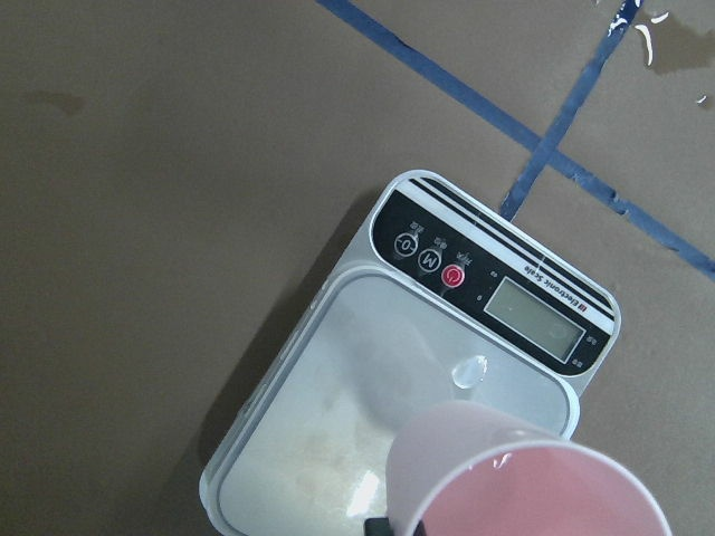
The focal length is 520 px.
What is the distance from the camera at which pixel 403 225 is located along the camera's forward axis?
25.9 centimetres

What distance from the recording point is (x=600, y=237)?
11.58 inches

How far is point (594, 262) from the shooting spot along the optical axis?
295mm

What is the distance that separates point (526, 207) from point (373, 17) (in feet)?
0.426

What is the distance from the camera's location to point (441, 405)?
250 mm

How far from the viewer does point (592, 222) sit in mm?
293

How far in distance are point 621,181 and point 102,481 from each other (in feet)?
1.067

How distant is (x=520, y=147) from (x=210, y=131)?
0.540 ft

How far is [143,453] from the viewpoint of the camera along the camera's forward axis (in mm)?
271

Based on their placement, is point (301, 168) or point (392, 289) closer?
point (392, 289)

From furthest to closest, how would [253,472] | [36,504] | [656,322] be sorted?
[656,322], [36,504], [253,472]

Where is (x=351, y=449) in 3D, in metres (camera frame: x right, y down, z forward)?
(-0.003, 0.086, 0.250)

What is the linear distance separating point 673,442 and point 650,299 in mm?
89

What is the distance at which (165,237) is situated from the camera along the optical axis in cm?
26.5

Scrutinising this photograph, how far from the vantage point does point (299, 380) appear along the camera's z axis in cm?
24.4

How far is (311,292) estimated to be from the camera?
276 millimetres

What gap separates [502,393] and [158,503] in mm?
188

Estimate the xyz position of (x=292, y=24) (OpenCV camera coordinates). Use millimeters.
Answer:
(-34, -126, 265)

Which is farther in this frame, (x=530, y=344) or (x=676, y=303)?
(x=676, y=303)

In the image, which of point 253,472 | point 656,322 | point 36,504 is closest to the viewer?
point 253,472

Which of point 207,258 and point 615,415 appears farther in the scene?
point 615,415

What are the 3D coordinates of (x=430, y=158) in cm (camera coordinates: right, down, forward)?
(3.9, -6.1, 27.8)

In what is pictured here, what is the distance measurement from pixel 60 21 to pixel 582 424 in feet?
1.148
